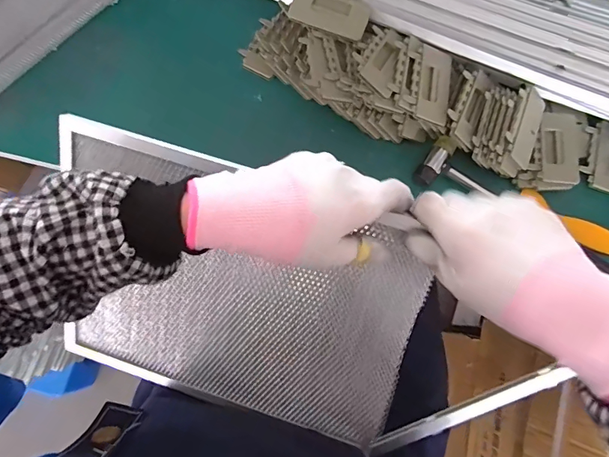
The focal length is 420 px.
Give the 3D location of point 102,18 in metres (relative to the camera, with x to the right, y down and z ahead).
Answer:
(-0.256, -0.270, 0.535)

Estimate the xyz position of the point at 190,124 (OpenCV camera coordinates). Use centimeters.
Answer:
(-14.0, -13.1, 52.1)

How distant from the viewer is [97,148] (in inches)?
14.64

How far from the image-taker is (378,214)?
0.286 metres

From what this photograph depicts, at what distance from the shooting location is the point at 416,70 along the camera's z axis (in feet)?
1.423

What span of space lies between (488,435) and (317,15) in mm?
735

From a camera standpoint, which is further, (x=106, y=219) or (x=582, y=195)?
(x=582, y=195)

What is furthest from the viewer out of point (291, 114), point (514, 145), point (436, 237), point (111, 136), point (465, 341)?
point (465, 341)

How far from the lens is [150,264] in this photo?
271 mm

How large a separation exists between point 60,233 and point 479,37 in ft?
1.476

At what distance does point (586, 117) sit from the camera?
465 millimetres

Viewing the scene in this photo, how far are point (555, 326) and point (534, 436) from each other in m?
0.451

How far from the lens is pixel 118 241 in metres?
0.249

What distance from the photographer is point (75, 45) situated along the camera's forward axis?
1.764 feet

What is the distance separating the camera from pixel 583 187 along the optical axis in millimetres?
454

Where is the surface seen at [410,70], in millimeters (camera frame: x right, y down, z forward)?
(115, -170, 433)

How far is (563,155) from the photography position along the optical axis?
0.449 meters

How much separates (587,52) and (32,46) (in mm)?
631

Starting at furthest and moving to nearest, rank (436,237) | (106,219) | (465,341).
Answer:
(465,341) → (436,237) → (106,219)

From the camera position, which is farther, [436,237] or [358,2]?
[358,2]

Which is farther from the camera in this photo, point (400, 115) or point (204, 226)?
point (400, 115)

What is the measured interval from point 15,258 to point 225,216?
0.129m

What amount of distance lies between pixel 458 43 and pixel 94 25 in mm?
452
